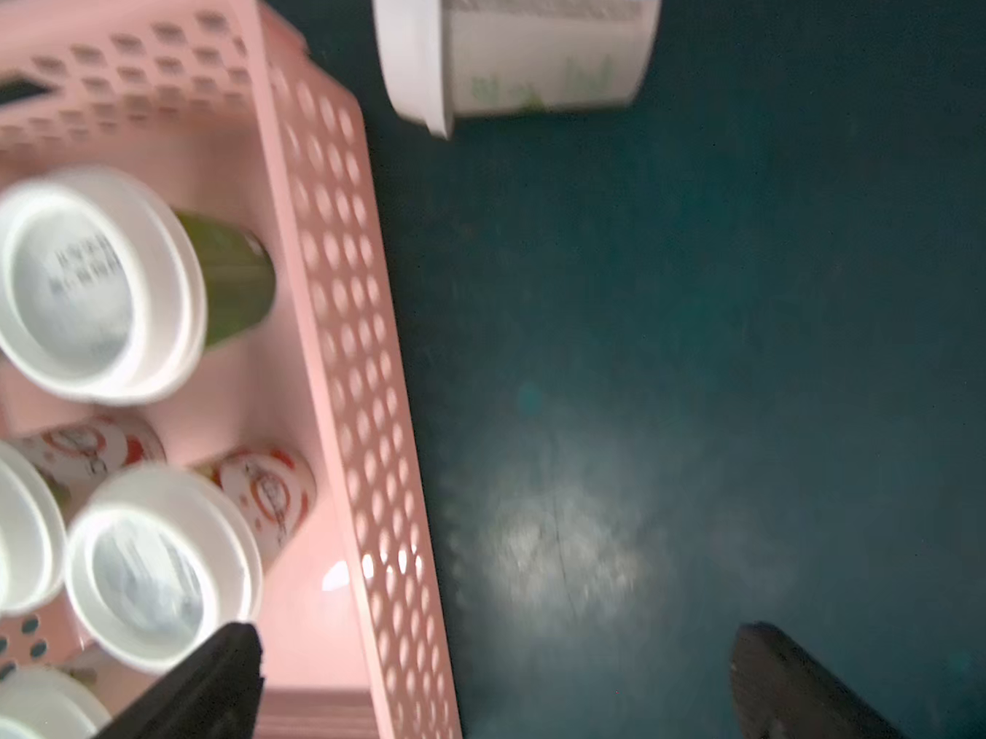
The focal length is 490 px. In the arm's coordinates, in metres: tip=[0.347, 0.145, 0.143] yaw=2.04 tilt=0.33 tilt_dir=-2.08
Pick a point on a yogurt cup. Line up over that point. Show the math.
Yogurt cup: at (503, 29)
Where the gripper would land: (544, 439)
Error right in the image ≈ -0.012 m
Error up in the image ≈ 0.135 m
Image right, in the arm's axes = (cos(yaw), sin(yaw)) = (cos(2.04), sin(2.04)) = (-0.452, 0.892)
Image up, in the arm's axes = (-sin(yaw), cos(yaw)) = (-0.892, -0.452)
Move = error right × image right + error up × image up = -0.012 × (-0.452, 0.892) + 0.135 × (-0.892, -0.452) = (-0.115, -0.072) m
Goal = tip + move = (0.347, 0.145) + (-0.115, -0.072) = (0.232, 0.073) m
Distance to move = √((-0.115)² + (-0.072)²) = 0.136 m
Already lined up (within 0.02 m)? 0.136 ≥ 0.02, so no
